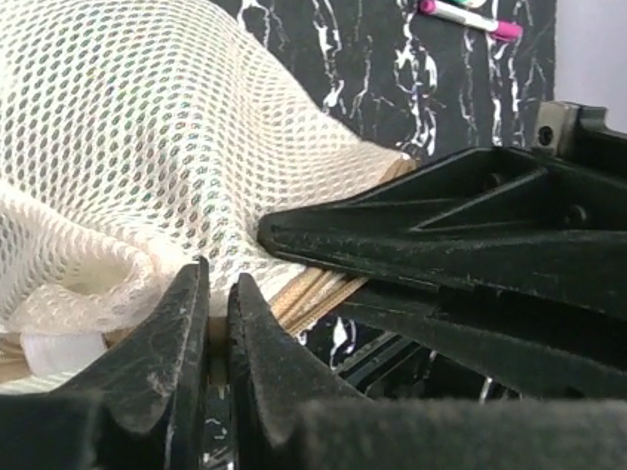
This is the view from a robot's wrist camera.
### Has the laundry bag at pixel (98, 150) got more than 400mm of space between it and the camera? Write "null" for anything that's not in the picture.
no

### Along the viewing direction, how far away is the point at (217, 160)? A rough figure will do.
175mm

